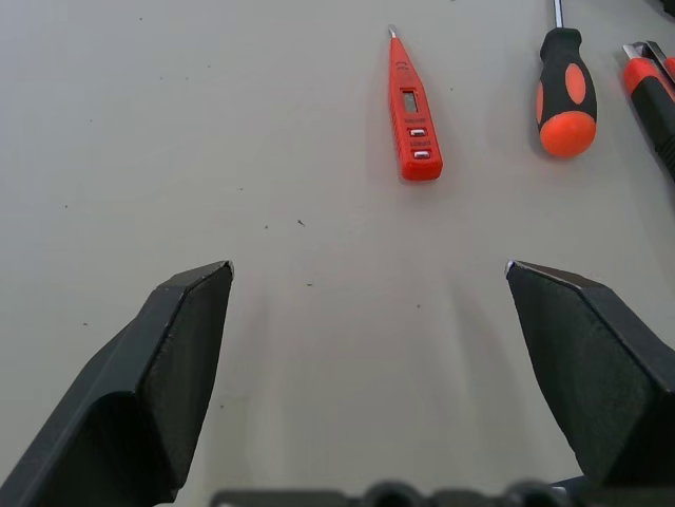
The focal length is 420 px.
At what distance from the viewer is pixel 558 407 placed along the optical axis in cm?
8.0

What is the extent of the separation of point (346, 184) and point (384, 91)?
0.060 metres

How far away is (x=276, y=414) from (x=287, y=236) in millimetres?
67

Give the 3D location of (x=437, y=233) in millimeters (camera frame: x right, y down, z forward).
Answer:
(39, -9, 165)

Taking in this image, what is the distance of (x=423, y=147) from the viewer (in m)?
0.173

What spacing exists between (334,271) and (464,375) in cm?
5.8

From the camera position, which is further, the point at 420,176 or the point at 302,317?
the point at 420,176

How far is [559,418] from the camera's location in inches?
3.14

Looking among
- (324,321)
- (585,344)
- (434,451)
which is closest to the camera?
(585,344)

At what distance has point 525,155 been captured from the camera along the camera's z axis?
184mm

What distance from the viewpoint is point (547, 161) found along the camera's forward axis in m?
0.183

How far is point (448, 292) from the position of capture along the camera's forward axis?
6.09 inches

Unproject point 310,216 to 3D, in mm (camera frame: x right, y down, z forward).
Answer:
(-11, -16, 170)

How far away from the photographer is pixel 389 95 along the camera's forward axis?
0.198 meters

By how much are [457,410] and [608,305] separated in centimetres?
7.7

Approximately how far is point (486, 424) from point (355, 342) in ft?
0.161

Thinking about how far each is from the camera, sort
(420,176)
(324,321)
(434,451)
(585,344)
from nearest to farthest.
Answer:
(585,344), (434,451), (324,321), (420,176)

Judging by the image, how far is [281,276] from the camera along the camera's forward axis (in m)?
0.157

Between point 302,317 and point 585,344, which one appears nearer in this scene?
point 585,344

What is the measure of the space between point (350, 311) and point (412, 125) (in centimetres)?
8.6

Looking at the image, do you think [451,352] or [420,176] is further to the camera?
[420,176]

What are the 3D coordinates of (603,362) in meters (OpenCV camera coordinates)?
(0.043, 0.017, 0.067)

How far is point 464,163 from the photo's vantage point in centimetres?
18.2
